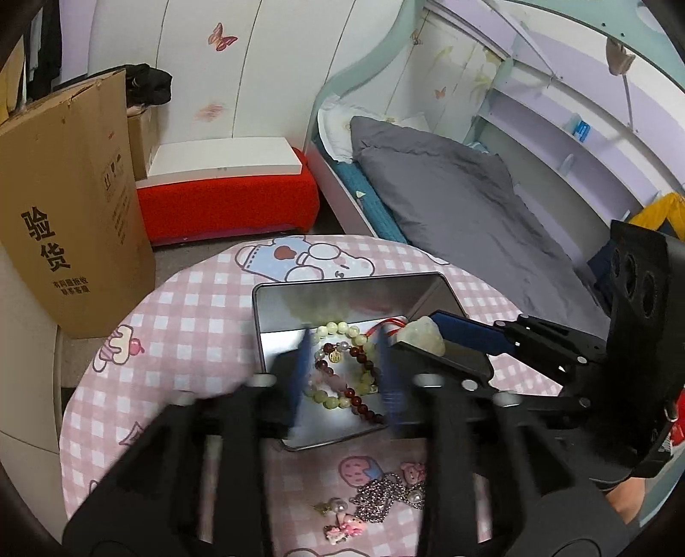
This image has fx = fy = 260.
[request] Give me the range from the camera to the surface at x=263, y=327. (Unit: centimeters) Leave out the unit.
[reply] 18.4
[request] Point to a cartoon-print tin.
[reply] Not found
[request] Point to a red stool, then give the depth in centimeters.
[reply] x=227, y=202, 93.6 cm
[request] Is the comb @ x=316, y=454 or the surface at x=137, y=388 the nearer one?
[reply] Not in the image
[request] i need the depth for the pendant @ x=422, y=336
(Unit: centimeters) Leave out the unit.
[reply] 14.8
